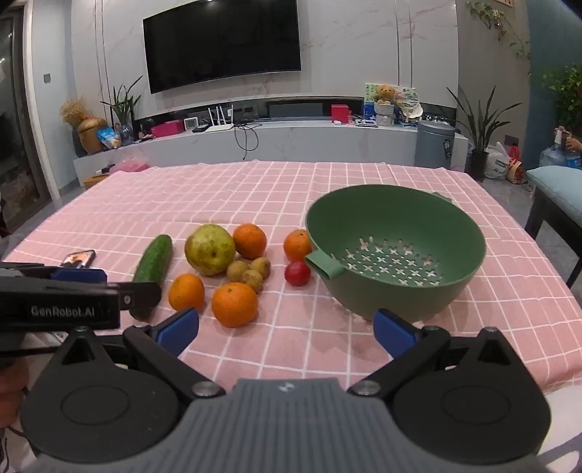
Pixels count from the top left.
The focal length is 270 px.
direct distance the large yellow-green pear at 210,248–the small red fruit at 297,273: 103 millimetres
nearer item, the small red fruit at 297,273 vs the pink tablecloth at 255,189: The small red fruit
the small red fruit at 297,273 width: 30 millimetres
the cucumber at 153,269 z-depth: 313 millimetres
straight-line distance the cucumber at 153,269 to the green colander bowl at 397,251: 320 millimetres
